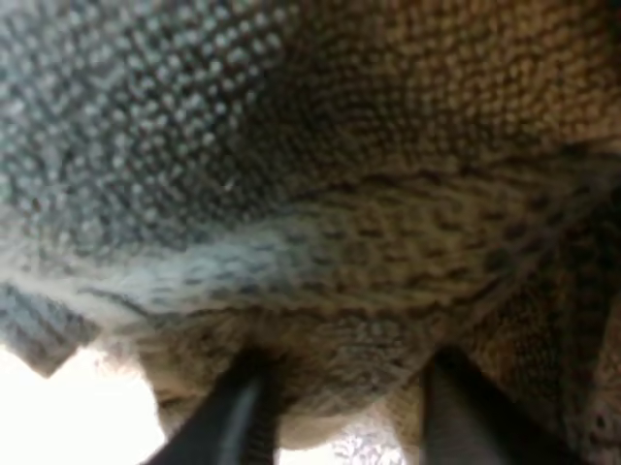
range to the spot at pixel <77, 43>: 8.7 cm.
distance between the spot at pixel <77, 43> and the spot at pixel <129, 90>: 0.9 cm.
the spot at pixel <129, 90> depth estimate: 9.0 cm.
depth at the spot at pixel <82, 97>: 9.0 cm.
